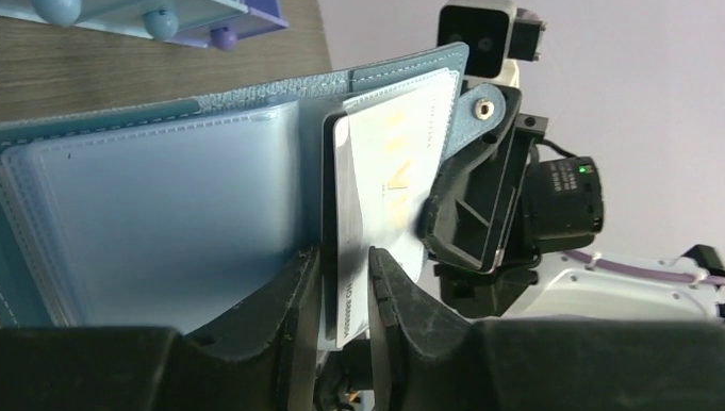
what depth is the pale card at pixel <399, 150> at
Depth: 15.0 centimetres.
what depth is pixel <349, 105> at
Depth: 12.5 centimetres.
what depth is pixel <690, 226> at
Depth: 75.1 centimetres.
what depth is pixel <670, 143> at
Depth: 71.8 centimetres.
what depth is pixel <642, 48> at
Depth: 68.3 centimetres.
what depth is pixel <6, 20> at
Depth: 21.3 centimetres.
